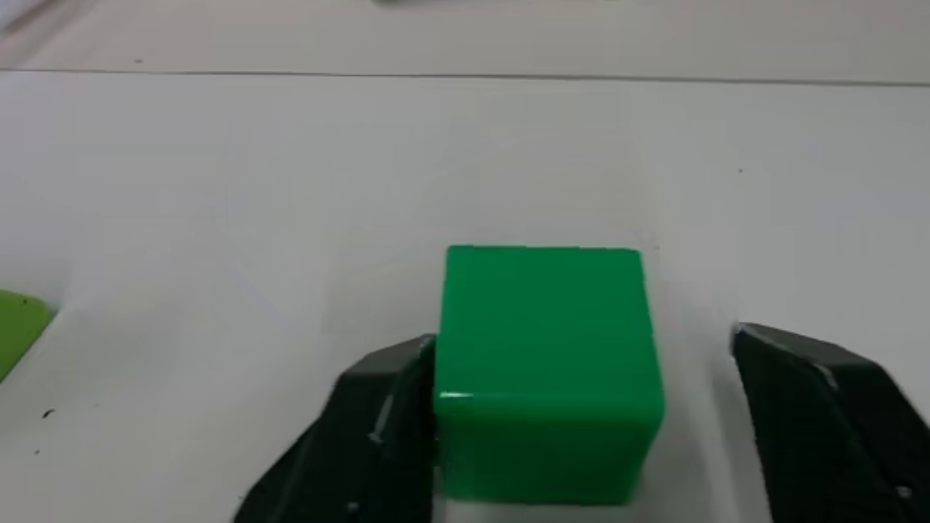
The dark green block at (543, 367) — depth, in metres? 0.084 m
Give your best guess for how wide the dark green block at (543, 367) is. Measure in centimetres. 2.9 cm
